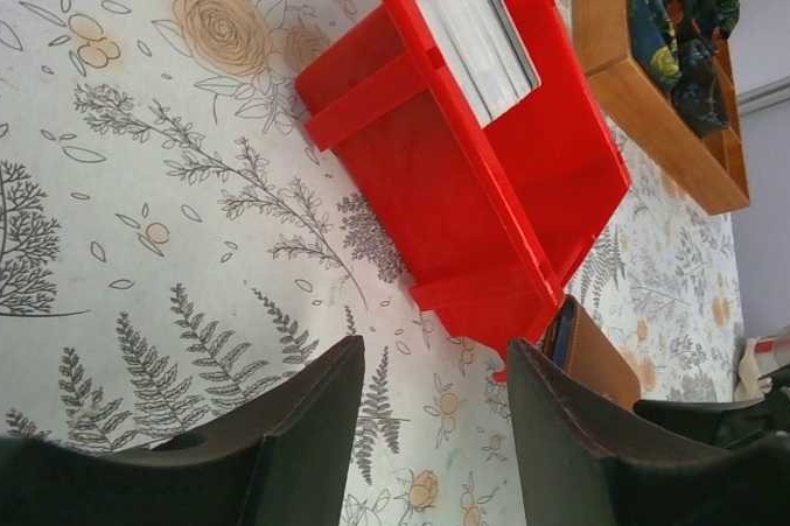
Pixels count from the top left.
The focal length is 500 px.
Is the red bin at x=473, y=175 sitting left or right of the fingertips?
right

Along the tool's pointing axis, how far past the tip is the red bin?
approximately 0.075 metres

